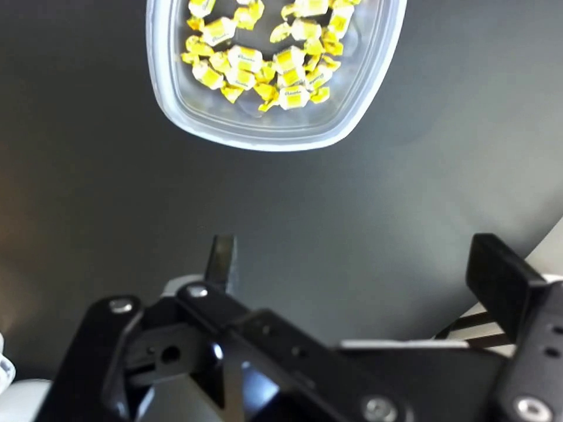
Q: how far is point x=299, y=239 from point x=498, y=62 in real life
A: 26.0 cm.
Q: Which is nearer to the camera, would you say: point x=280, y=72 or point x=299, y=239?
A: Point x=280, y=72.
Q: Point x=434, y=228 — depth?
A: 51.4 cm.
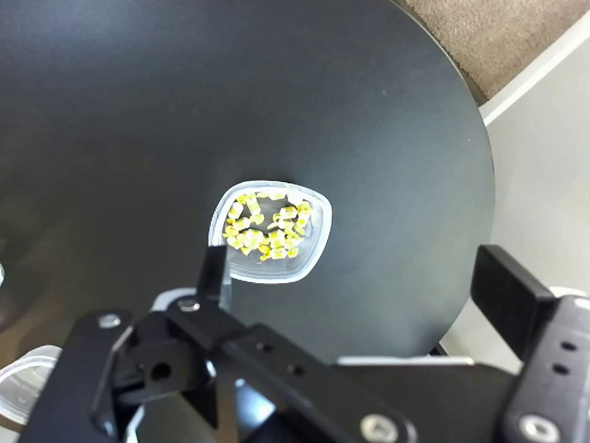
Q: how far is point x=456, y=80 from point x=466, y=269 in real life
A: 34.5 cm.
Q: Which is nearer to the camera, would you say: point x=214, y=210 or point x=466, y=269?
A: Point x=214, y=210.
Q: Point x=400, y=161 — depth?
A: 68.5 cm.
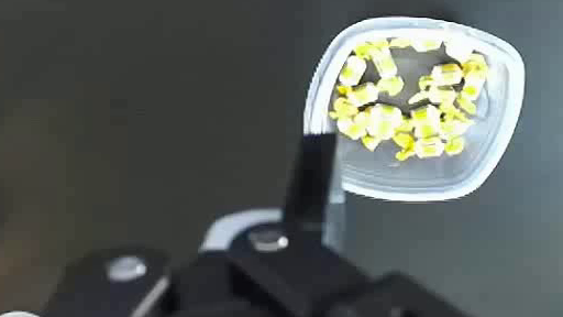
Q: how far is point x=476, y=238 from point x=330, y=54 in real life
A: 25.7 cm.
Q: Which is nearer to the camera, would you say: point x=330, y=54 or point x=519, y=252?
A: Point x=330, y=54.
Q: Point x=476, y=238 — depth?
A: 79.3 cm.
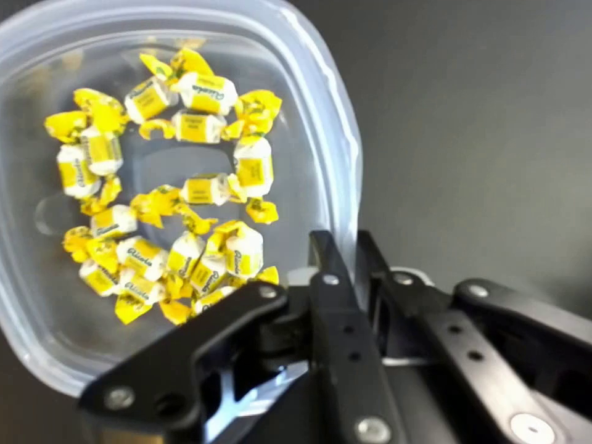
Q: how far is point x=124, y=262 from point x=128, y=227 in real life
A: 1.6 cm.
Q: Which is nearer to the camera, would you say: point x=65, y=227 or point x=443, y=160?
A: Point x=65, y=227.
Q: Point x=124, y=262 — depth?
A: 20.4 cm.
